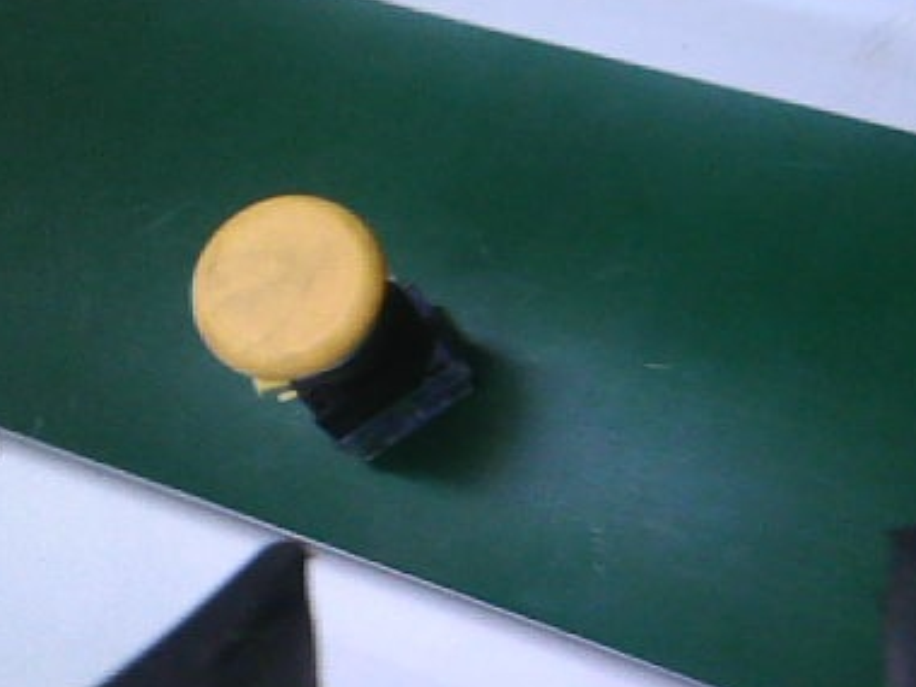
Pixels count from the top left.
width of the yellow button in scene (inches) = 1.4
viewer distance to the yellow button (inches) = 9.0
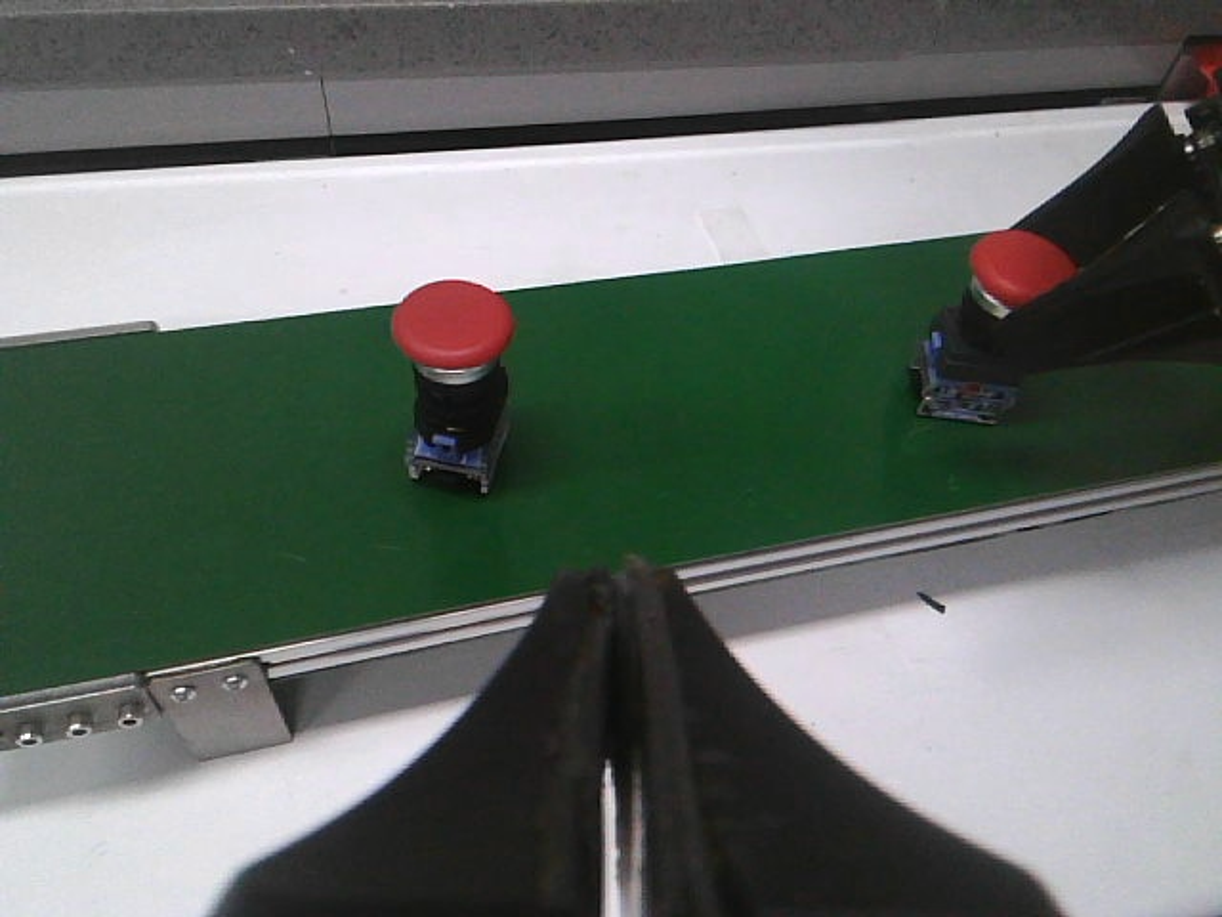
width of the red button seen at x=451, y=323 in scene (inches) = 1.5
viewer distance to the green conveyor belt (inches) = 13.1
